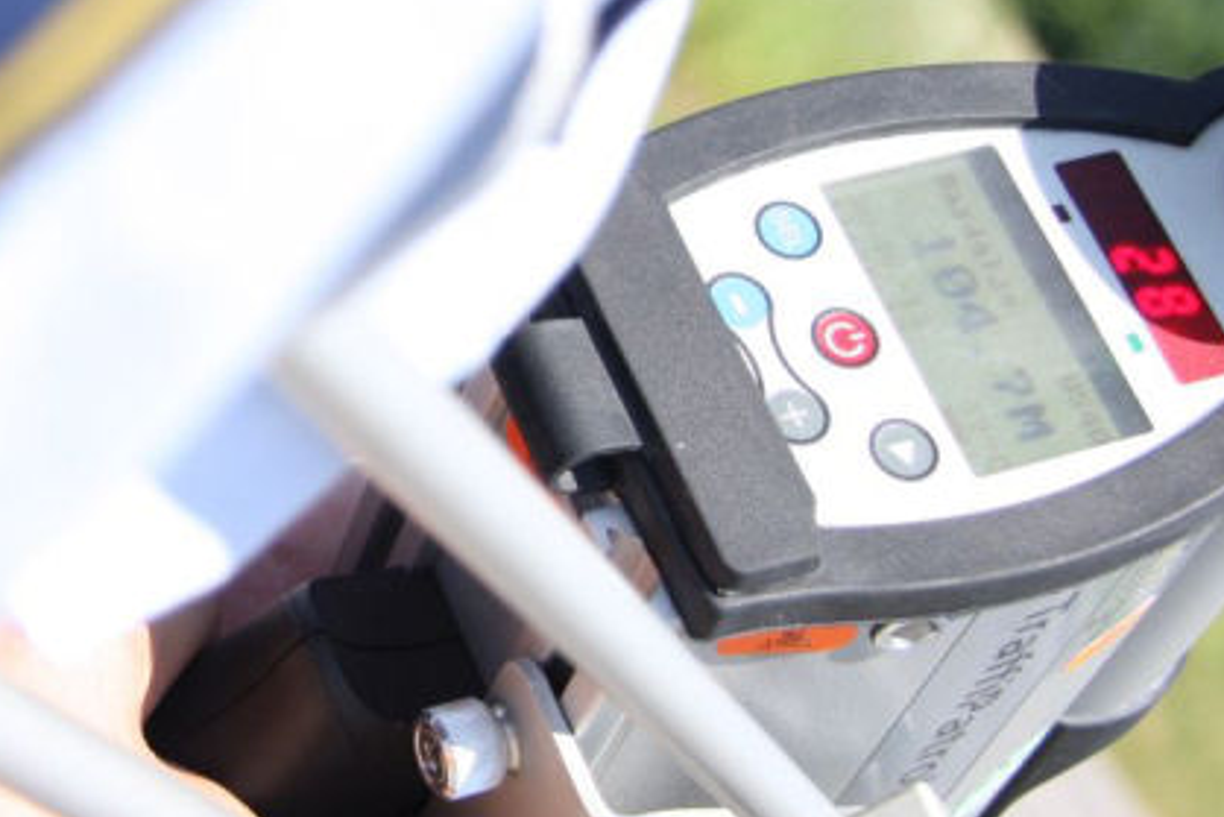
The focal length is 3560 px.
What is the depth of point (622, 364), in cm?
44.8
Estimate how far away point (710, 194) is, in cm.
49.0
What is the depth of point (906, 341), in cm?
48.2
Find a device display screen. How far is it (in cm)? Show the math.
Pixel: (985, 311)
Endpoints: (888, 174), (1081, 449)
Size in the image = √((1081 - 888)² + (449 - 174)²) = 336 px
Real size ≈ 4.6 cm
Depth = focal length · real size / size in the image = 3560 · 4.6 / 336 = 48.7 cm
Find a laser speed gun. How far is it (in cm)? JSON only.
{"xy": [859, 534], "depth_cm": 44.8}
